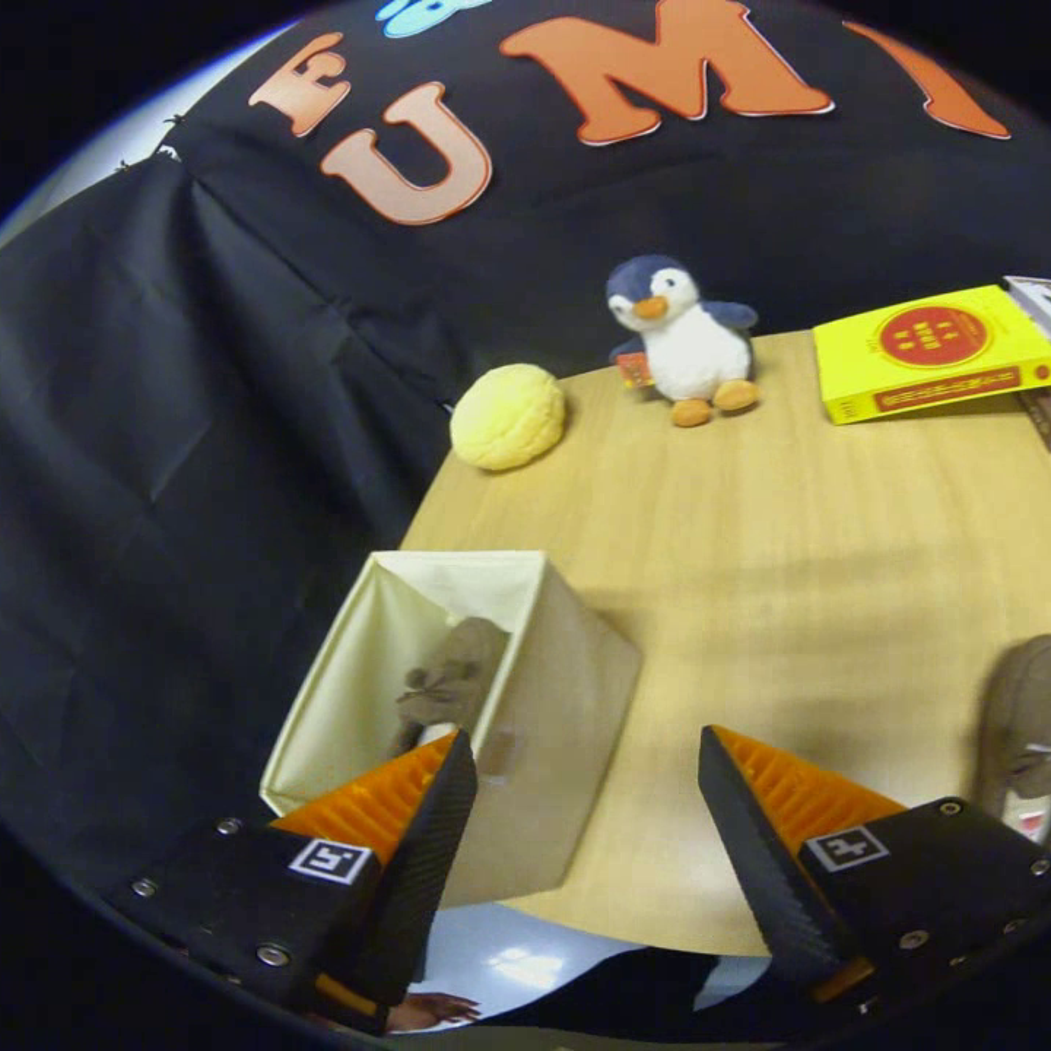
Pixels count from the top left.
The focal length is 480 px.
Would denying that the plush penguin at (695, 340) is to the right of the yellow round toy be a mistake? Yes.
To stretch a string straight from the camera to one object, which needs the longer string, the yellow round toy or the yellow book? The yellow round toy.
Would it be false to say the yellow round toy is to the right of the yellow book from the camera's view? Yes.
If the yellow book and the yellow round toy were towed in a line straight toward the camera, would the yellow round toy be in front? No.
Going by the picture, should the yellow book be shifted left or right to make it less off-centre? Left.
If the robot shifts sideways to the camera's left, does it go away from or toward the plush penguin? Away from.
